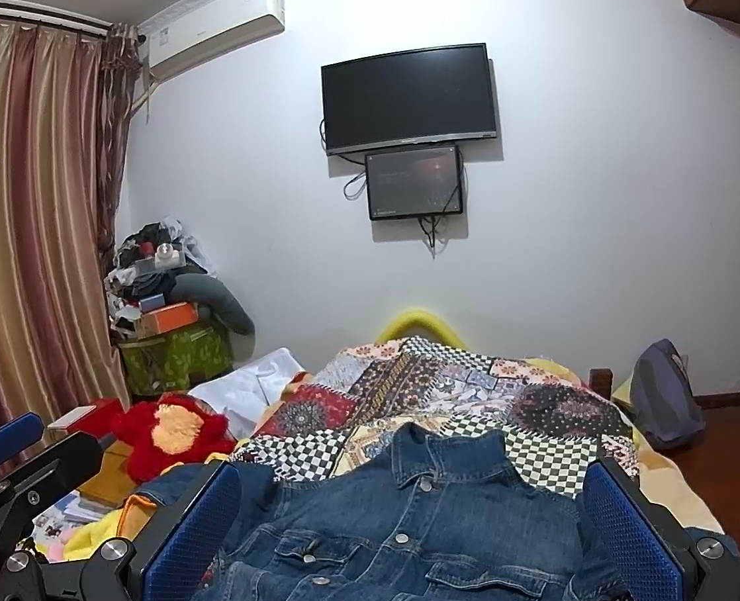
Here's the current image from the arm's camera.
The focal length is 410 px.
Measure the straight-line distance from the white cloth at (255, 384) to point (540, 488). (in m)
approximately 0.95 m
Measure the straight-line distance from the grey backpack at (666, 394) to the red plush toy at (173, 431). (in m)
approximately 1.75 m
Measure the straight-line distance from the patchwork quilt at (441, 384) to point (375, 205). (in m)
approximately 1.01 m
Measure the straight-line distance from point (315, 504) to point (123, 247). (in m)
approximately 2.05 m
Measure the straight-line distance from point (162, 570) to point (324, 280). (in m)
approximately 1.89 m
